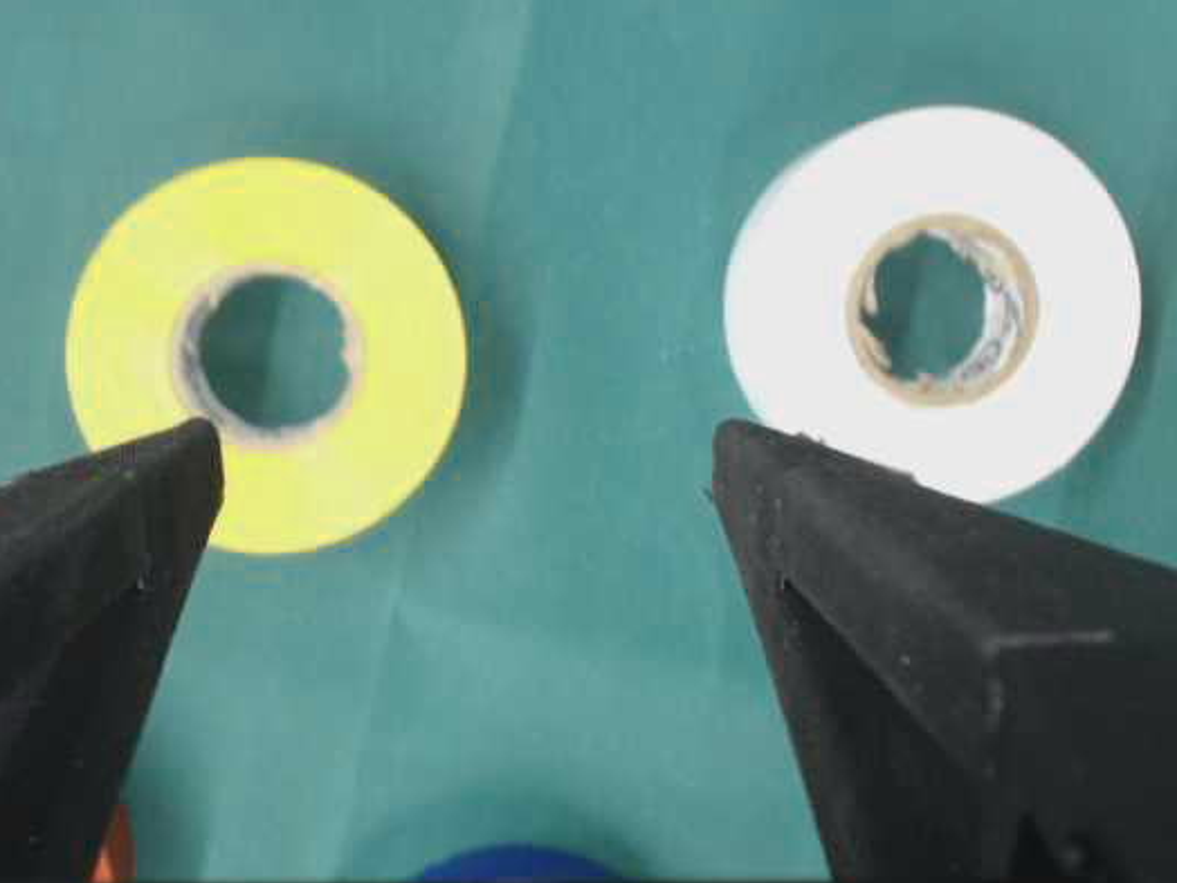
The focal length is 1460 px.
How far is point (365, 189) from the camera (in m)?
0.27
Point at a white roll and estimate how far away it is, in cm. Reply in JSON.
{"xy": [962, 176], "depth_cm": 27.1}
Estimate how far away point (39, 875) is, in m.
0.11
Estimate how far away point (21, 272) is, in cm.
28.5
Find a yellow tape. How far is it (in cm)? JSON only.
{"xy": [230, 221], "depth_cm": 26.9}
